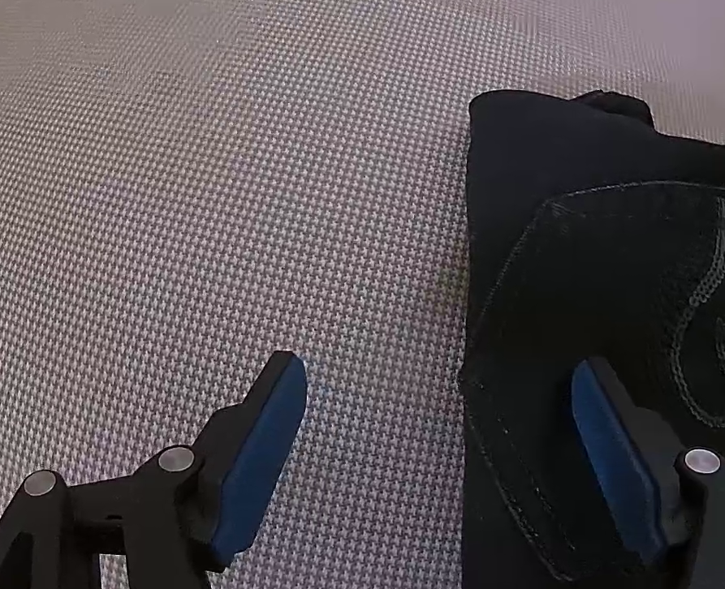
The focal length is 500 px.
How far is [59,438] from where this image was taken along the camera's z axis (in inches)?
5.37

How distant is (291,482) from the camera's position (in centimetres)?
14.1

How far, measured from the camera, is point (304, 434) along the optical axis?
146 mm

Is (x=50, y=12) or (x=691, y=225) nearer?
(x=691, y=225)

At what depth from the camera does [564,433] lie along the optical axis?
119 mm

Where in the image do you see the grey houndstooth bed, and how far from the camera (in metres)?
[174,133], 0.173 metres

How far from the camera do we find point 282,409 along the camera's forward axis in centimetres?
10.1

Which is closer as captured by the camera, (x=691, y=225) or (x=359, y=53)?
(x=691, y=225)

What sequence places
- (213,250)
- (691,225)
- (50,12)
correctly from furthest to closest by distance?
(50,12)
(213,250)
(691,225)

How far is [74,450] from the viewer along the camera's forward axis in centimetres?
13.6

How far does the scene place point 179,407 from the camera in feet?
0.475

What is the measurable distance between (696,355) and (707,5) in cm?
29.4

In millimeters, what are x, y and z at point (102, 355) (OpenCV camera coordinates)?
(-85, 22, 146)

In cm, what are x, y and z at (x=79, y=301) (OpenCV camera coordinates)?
(-9.6, 0.5, 15.1)

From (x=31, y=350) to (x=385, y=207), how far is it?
13.6 centimetres

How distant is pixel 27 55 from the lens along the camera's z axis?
0.179 meters

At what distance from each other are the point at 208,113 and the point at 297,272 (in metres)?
0.074

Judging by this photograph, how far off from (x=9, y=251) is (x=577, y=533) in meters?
0.204
